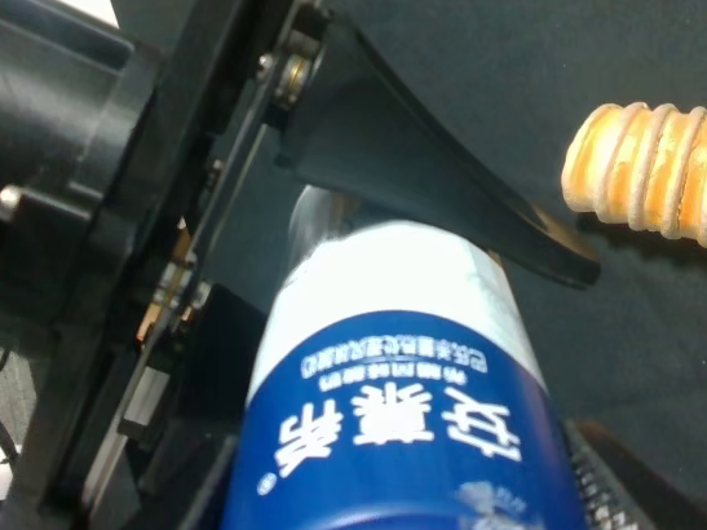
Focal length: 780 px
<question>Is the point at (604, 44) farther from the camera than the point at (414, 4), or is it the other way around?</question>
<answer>The point at (414, 4)</answer>
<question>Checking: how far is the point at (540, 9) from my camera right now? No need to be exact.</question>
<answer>Approximately 0.44m</answer>
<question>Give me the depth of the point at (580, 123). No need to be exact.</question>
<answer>Approximately 0.42m</answer>
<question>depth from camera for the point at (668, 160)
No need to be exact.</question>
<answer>Approximately 0.35m</answer>
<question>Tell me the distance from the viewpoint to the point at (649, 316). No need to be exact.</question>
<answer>Approximately 0.38m</answer>
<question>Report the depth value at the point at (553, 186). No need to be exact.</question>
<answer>Approximately 0.41m</answer>
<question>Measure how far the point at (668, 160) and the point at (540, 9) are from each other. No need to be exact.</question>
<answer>Approximately 0.14m</answer>
